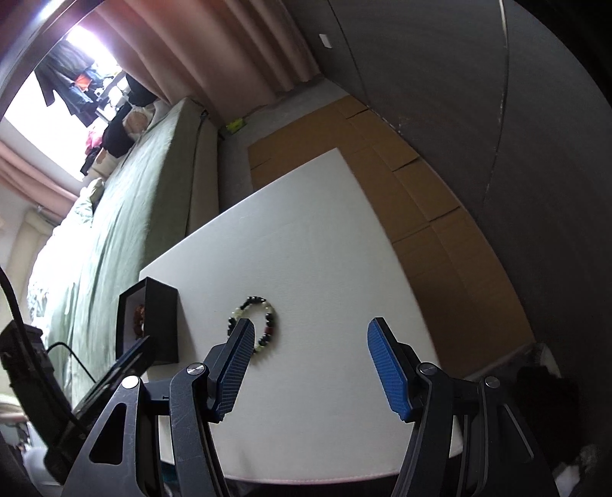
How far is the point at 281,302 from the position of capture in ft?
0.79

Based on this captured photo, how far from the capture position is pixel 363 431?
0.16 metres

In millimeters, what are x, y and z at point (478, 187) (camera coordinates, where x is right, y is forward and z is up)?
(443, 480, 199)

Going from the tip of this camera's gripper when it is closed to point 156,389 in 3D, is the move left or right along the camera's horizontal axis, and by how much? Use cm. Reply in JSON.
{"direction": "left", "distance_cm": 5.7}

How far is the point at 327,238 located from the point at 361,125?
3.067 ft

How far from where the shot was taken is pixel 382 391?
0.17 meters

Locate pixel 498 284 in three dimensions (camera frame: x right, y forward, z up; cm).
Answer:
(51.9, 49.5, -5.7)

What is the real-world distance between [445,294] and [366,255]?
469 millimetres

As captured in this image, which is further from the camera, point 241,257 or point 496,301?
point 496,301

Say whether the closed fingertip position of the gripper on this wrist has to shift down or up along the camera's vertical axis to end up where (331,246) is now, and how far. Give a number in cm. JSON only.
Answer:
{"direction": "up", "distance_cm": 5.4}

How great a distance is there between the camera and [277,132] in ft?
3.82

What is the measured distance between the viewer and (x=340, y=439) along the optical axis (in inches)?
6.40

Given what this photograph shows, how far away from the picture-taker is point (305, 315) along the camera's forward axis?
0.733 feet

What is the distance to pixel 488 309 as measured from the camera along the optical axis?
0.49 meters

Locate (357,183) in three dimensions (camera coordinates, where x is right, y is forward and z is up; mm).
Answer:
(53, 252, 90)

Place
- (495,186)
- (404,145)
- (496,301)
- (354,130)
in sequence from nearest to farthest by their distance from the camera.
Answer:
(495,186), (496,301), (404,145), (354,130)

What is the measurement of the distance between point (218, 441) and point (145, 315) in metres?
0.18

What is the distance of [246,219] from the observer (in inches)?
12.21

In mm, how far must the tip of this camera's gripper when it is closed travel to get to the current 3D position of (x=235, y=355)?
53

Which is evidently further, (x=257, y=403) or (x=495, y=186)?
(x=495, y=186)

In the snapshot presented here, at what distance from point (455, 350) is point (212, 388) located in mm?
615

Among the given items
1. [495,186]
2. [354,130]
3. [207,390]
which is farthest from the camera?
[354,130]

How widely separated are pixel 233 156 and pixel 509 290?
1453 millimetres

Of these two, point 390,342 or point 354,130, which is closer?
point 390,342

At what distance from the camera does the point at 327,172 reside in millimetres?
277

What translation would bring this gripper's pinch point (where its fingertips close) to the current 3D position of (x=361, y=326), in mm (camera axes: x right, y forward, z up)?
(43, 67, -18)

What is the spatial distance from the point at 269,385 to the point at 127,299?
29.2 cm
